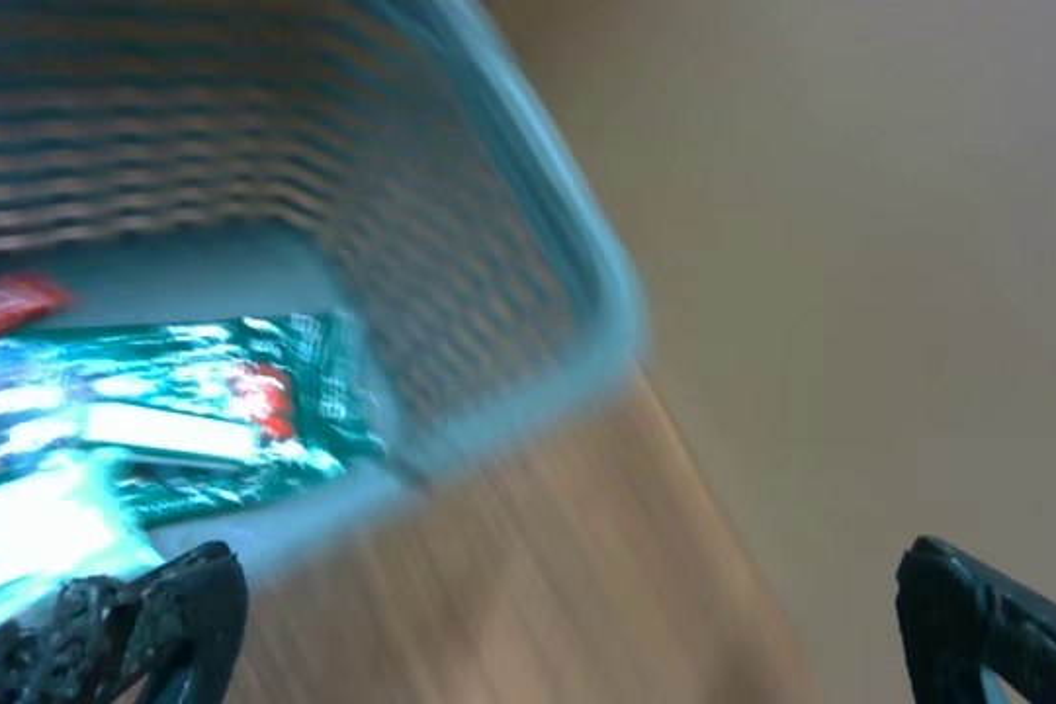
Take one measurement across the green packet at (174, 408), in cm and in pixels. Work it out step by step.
Actual size ≈ 13.3 cm
Edges: (169, 326), (181, 519)
Apparent size = √((181 − 169)² + (519 − 326)²) = 193 px
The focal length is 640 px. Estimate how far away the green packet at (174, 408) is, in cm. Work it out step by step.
Distance = focal length × actual size ÷ apparent size = 640 × 13.3 ÷ 193 = 44.1 cm
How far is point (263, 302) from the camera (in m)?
0.488
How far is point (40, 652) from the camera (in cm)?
6.3
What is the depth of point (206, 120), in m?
0.393
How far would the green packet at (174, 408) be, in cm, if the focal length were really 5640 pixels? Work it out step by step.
Distance = focal length × actual size ÷ apparent size = 5640 × 13.3 ÷ 193 = 388.7 cm
